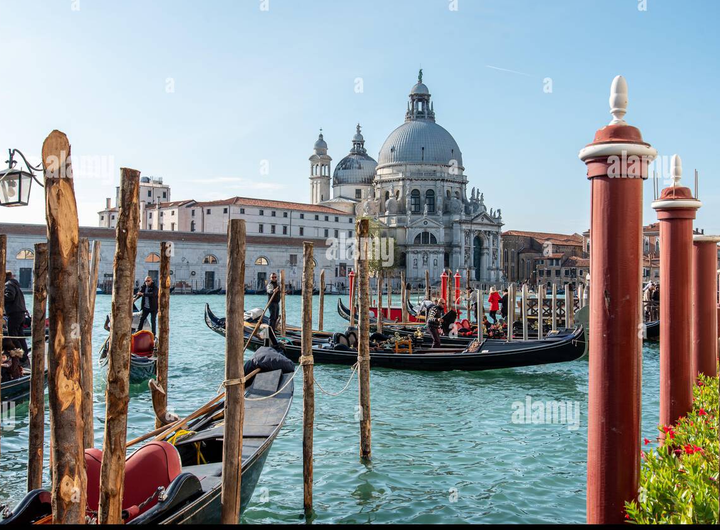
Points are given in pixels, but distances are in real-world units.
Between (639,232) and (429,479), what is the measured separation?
3.61 meters

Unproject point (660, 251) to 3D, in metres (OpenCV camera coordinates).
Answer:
(1.66, -0.08, 3.81)

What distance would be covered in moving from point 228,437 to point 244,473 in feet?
2.15

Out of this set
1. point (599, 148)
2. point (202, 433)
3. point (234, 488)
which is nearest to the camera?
point (599, 148)

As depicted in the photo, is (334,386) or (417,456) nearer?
(417,456)

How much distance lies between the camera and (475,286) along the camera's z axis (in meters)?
45.9

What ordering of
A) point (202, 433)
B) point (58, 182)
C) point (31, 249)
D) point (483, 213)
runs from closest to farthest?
1. point (58, 182)
2. point (202, 433)
3. point (31, 249)
4. point (483, 213)

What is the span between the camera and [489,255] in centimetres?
5153

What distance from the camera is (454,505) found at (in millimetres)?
4846

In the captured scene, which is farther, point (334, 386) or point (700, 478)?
point (334, 386)

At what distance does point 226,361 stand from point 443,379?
7.31 m

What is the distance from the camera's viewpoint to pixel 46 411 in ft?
25.1

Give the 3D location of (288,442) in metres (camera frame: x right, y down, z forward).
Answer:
(-0.67, 1.68, 6.48)

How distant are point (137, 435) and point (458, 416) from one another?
3582 millimetres

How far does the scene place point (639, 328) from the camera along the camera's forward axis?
229cm

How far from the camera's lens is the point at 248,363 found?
271 inches

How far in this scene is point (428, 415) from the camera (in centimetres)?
803

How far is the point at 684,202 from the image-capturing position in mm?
3569

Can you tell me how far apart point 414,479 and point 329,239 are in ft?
141

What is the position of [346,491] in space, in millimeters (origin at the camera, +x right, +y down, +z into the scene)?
(-104, 1702, 5146)

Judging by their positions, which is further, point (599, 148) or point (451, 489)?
point (451, 489)

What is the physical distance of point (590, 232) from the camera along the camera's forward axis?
2.40m

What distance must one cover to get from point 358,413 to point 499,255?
4567 centimetres
